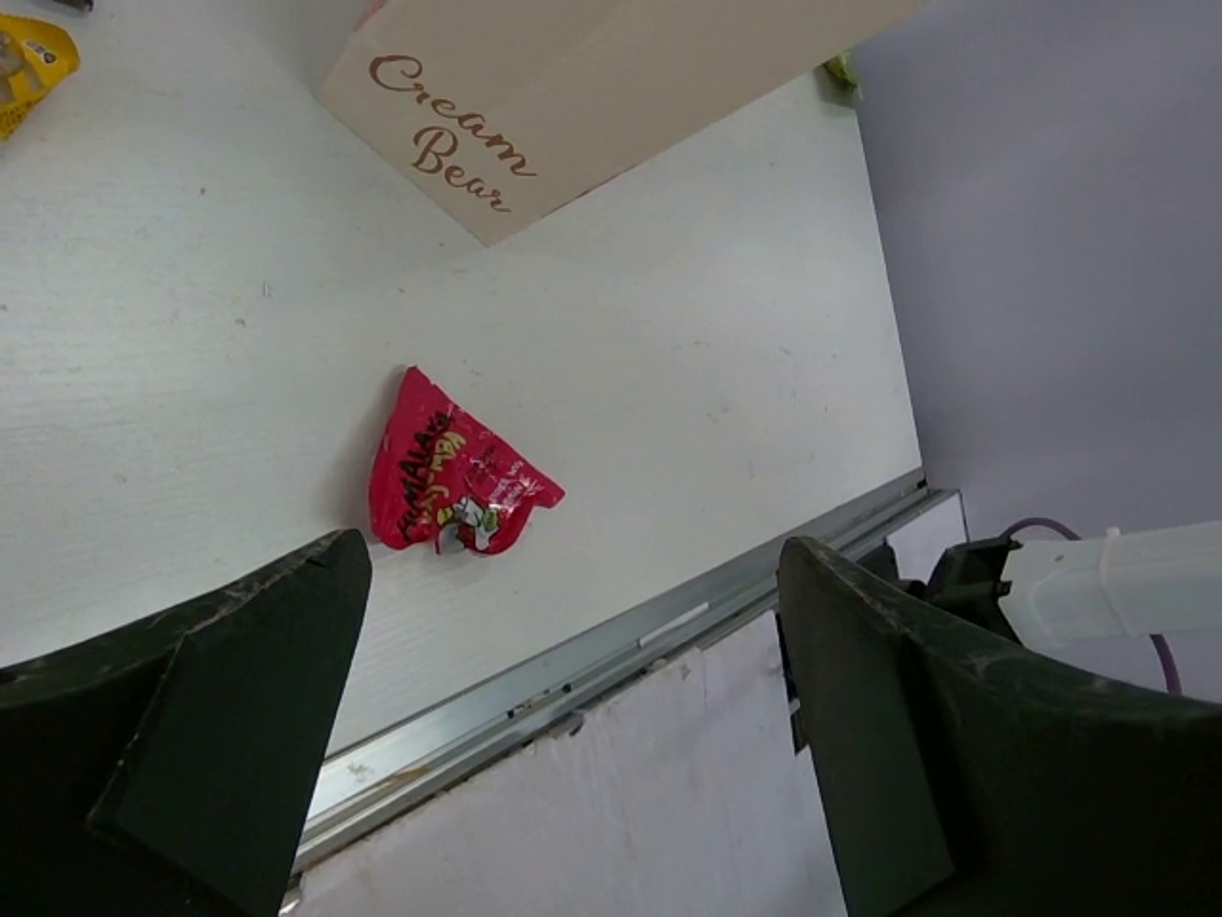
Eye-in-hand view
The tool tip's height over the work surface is 20.9 cm.
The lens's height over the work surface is 32.0 cm.
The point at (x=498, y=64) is 10.0 cm above the work surface.
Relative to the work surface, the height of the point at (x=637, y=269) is 0.0 cm.
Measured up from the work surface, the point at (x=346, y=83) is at 2.5 cm.
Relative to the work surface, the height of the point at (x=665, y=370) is 0.0 cm.
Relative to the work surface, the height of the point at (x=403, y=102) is 4.4 cm.
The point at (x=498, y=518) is 2.6 cm above the work surface.
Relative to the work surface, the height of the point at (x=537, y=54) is 11.9 cm.
